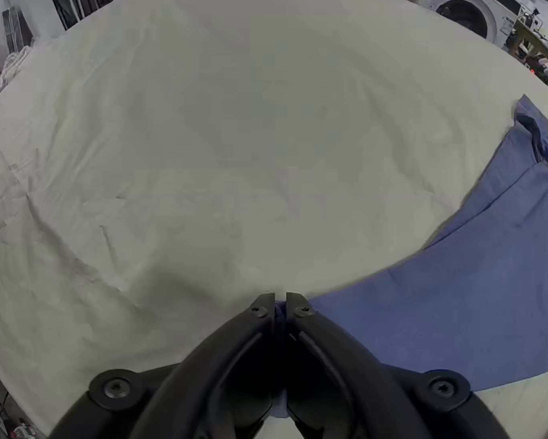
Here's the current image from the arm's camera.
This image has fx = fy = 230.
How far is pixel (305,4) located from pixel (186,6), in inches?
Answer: The distance is about 8.4 inches.
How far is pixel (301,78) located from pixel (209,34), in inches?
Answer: The distance is about 5.7 inches.
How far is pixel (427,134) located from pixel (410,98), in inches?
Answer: The distance is about 1.8 inches.
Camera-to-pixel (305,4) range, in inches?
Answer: That's 10.6 inches.
